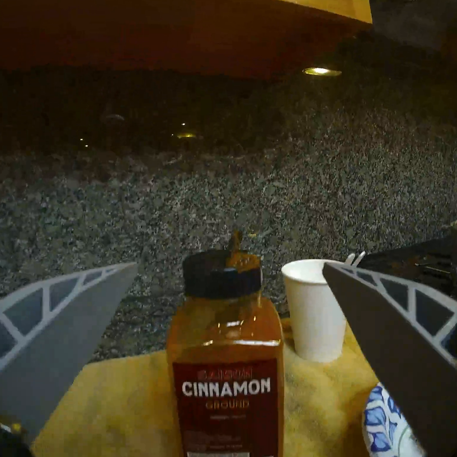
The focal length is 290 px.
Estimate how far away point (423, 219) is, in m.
0.843
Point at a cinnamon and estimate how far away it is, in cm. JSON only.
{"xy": [225, 362], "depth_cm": 16.2}
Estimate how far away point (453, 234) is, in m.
0.394
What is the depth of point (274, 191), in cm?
66.1
